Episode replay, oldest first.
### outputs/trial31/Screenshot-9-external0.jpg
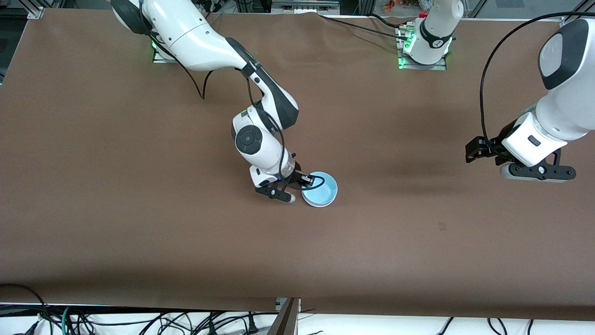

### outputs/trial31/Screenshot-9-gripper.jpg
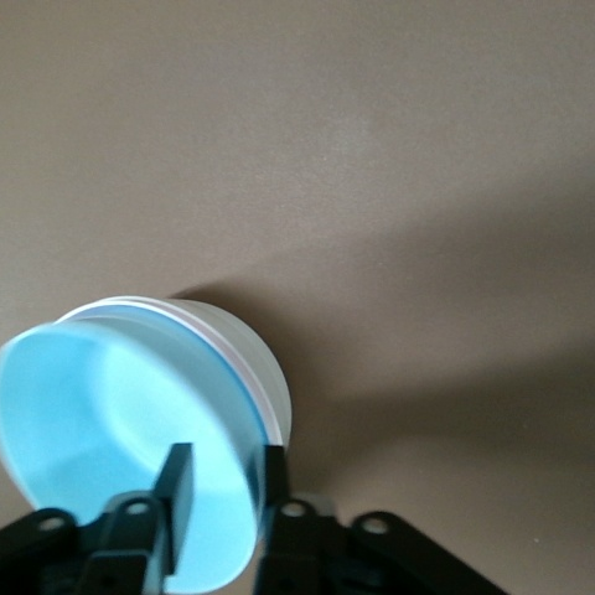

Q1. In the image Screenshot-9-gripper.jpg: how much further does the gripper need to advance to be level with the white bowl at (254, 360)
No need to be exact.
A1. 3 centimeters

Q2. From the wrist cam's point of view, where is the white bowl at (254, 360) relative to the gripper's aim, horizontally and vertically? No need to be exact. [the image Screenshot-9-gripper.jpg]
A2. 1 centimeter right, 3 centimeters up

